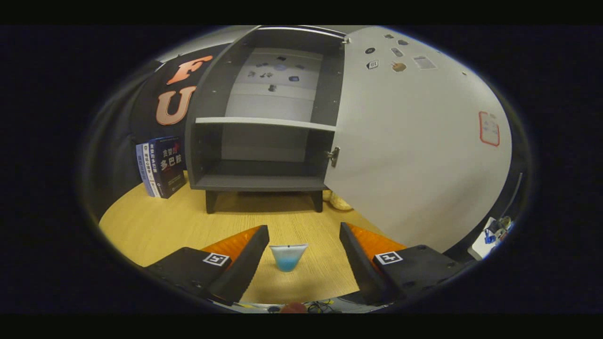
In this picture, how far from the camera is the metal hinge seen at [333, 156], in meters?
0.469
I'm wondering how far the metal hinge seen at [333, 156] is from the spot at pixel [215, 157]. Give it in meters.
0.476
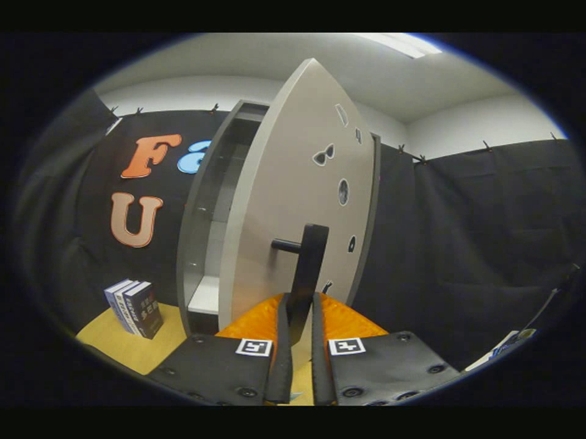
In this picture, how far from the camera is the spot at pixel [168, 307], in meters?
0.748
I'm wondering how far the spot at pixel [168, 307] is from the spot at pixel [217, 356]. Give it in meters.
0.997
